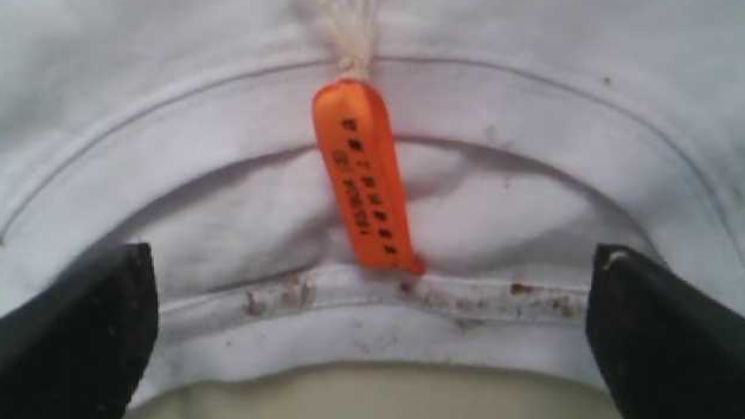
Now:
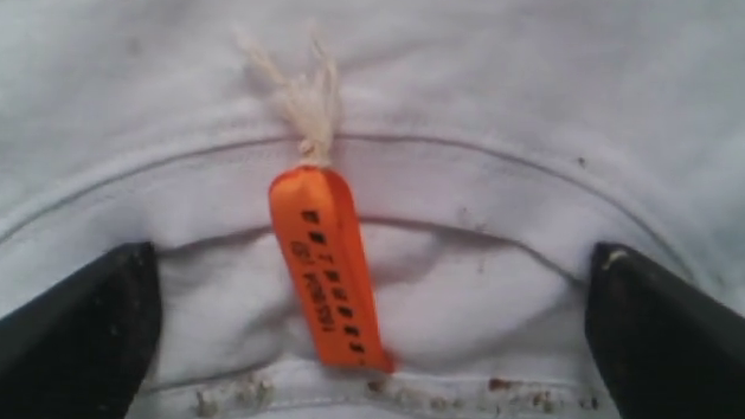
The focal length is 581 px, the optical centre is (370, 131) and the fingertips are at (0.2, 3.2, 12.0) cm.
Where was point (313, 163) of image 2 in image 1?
[352, 77]
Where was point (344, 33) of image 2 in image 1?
out of view
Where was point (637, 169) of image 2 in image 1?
[662, 88]
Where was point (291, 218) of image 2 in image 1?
[332, 127]
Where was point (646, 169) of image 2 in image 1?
[670, 88]
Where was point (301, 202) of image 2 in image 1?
[341, 113]
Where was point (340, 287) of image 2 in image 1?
[375, 192]
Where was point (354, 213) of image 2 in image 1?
[390, 131]
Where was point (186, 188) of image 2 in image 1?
[237, 109]
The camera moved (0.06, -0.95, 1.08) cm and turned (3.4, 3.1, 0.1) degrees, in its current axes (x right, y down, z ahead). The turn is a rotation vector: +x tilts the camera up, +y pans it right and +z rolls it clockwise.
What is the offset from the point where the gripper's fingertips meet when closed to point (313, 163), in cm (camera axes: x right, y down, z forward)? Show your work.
In image 1: (352, 77)
Lens distortion: small
With the camera's turn undone = (352, 77) rotated by (-3.4, -3.1, -0.1) degrees = (321, 112)
Shift in y = 112 - 163 = -51 px
Pixels from centre = 112 - 131 = -19 px
Depth = (focal length * move down - pixels from centre * move ahead) / shift = (581 * (-0.95) - (-19) * 1.08) / (-51) = (-551.95 - (-20.52)) / (-51) = -531.43 / (-51) = 10.4 cm
Right of the camera = (x - centre x) * depth / focal length = (313 - 370) * 10.4 / 581 = -1.0 cm
Down from the camera = (y - centre y) * depth / focal length = (163 - 131) * 10.4 / 581 = 0.6 cm
From the fingertips = (right, down, depth) - fingertips = (-1.0, 0.6, 10.4) - (0.2, 3.2, 12.0) = (-1.2, -2.6, -1.6) cm
Between the fingers? no
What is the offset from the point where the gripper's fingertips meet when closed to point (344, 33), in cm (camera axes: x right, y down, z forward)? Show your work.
In image 1: out of view, so can't triangulate
Estimated depth ≈ 11.5 cm
Right of the camera = (x - centre x) * depth / focal length = (344 - 370) * 11.5 / 581 = -0.5 cm
Down from the camera = (y - centre y) * depth / focal length = (33 - 131) * 11.5 / 581 = -1.9 cm
From the fingertips = (right, down, depth) - fingertips = (-0.5, -1.9, 11.5) - (0.2, 3.2, 12.0) = (-0.7, -5.1, -0.5) cm
Between the fingers? no
